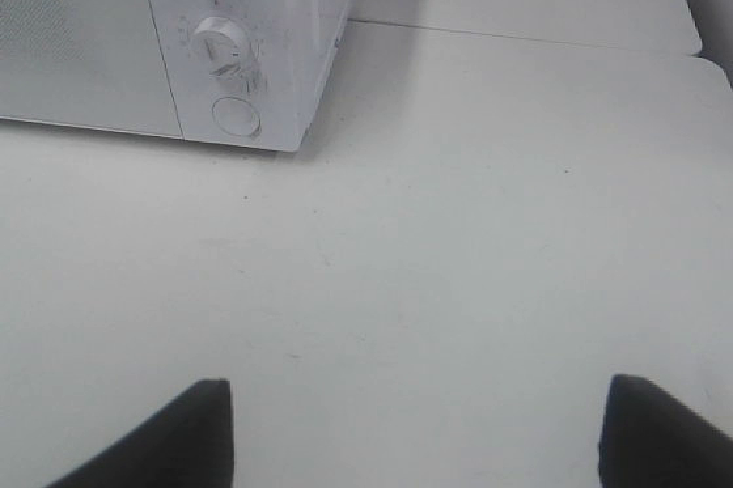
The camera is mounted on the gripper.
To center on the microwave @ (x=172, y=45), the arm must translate left.
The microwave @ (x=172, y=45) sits 46 cm from the camera.
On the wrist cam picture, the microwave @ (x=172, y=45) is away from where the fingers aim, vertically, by 4 cm up.
